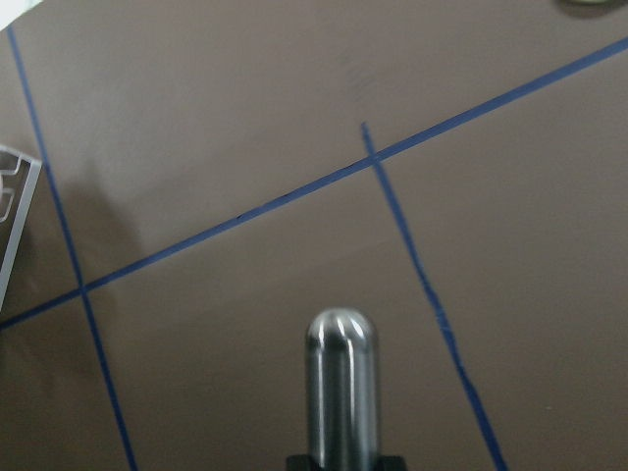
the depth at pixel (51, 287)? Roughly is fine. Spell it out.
fifty-nine centimetres
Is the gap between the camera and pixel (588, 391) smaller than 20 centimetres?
no
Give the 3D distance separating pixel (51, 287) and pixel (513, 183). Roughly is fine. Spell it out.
fifty-six centimetres
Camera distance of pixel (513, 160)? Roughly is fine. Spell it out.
forty-two centimetres
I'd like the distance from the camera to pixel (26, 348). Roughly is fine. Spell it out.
sixty centimetres
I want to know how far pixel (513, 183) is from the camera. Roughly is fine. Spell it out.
forty-two centimetres
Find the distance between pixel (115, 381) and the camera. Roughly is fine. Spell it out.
fifty-five centimetres
